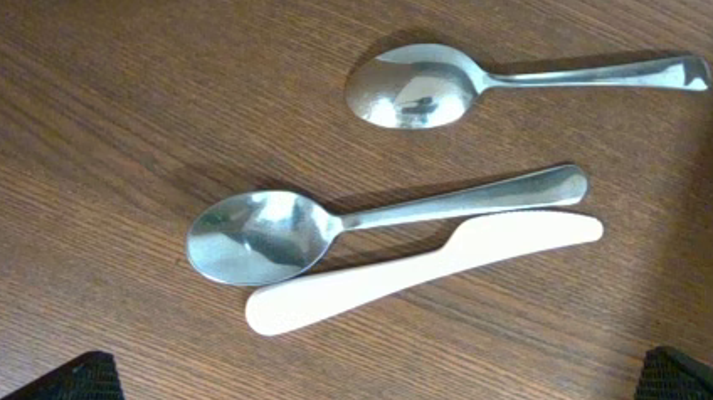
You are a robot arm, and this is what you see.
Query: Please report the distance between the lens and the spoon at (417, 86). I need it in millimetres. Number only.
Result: 265
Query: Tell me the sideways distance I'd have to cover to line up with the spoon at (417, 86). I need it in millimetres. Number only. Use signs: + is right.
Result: +17
